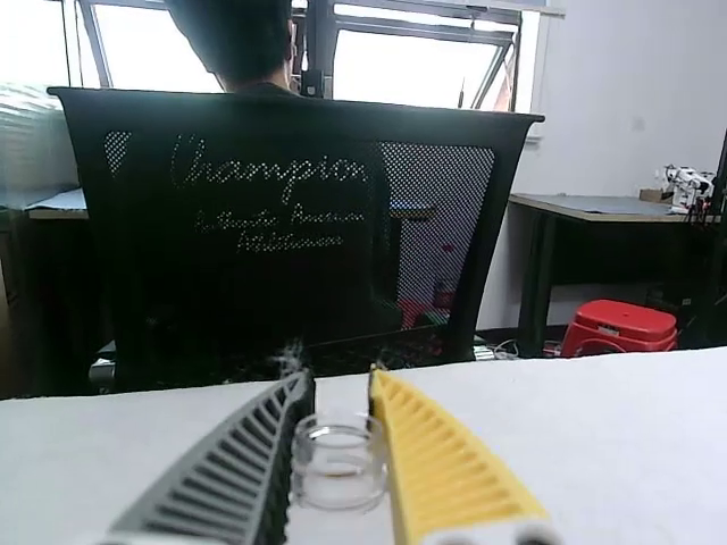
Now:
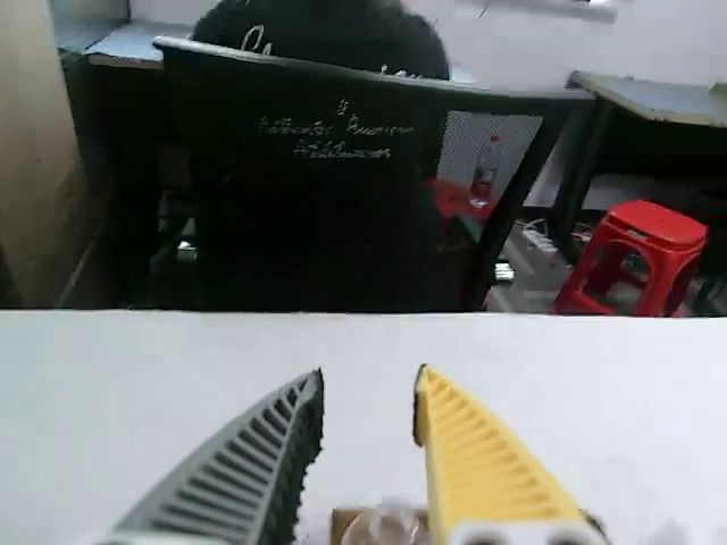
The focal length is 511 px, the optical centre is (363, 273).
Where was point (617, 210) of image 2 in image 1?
[582, 310]
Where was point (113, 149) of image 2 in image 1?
[51, 306]
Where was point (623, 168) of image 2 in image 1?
[577, 277]
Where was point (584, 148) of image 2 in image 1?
[535, 262]
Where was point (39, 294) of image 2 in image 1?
out of view
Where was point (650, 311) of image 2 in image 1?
hidden
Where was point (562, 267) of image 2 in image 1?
hidden
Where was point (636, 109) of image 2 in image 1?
[576, 216]
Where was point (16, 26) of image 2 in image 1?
out of view
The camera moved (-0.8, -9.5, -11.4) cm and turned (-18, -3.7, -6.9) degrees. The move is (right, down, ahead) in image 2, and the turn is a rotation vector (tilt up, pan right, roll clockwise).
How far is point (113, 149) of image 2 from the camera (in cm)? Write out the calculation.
In image 1: (51, 306)
Lens distortion: small
With the camera's turn undone = (51, 306) rotated by (18, 3.7, 6.9) degrees = (91, 108)
Shift in y = 108 - 149 = -41 px
Pixels from centre = 108 - 273 = -165 px
Depth = (focal length × move down - pixels from centre × move ahead) / shift = (511 × (-9.5) - (-165) × (-11.4)) / (-41) = (-4854.5 - 1881) / (-41) = -6735.5 / (-41) = 164.3 cm
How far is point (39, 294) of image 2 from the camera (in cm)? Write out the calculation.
In image 1: out of view, so can't triangulate
Depth ≈ 112.9 cm
